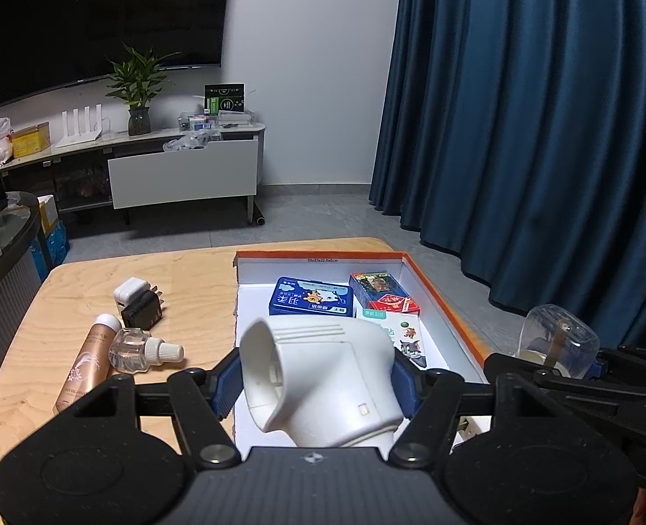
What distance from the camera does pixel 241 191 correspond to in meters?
1.295

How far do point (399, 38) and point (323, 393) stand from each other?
5.986 feet

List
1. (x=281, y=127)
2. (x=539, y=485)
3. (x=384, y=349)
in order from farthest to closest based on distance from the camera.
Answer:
(x=281, y=127)
(x=384, y=349)
(x=539, y=485)

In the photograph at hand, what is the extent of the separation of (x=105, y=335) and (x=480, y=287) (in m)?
1.291

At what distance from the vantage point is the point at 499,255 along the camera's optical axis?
114.2cm

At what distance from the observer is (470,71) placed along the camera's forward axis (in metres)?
1.085

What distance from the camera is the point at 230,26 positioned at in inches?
50.06

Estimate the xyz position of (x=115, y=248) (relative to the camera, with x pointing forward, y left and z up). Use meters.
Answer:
(1.209, 0.883, 0.072)

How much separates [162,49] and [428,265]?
1.568m

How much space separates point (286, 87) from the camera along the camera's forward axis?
60.43 inches

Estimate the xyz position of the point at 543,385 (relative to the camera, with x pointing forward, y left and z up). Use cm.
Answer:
(11.6, -10.0, -5.4)

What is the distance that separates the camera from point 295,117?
1.643 meters

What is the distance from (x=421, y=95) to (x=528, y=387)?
66.64 inches

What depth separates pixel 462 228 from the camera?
1.350 meters

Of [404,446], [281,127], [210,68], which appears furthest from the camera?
[281,127]

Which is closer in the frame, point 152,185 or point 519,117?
point 519,117

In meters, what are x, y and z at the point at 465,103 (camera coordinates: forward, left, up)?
(1.156, -0.587, 0.661)

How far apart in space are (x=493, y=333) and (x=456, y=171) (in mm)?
700

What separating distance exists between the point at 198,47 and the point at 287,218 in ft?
3.213

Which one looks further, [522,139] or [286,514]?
[522,139]

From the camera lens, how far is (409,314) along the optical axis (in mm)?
346

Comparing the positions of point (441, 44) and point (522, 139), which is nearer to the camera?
point (522, 139)

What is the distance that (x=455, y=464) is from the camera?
5.1cm
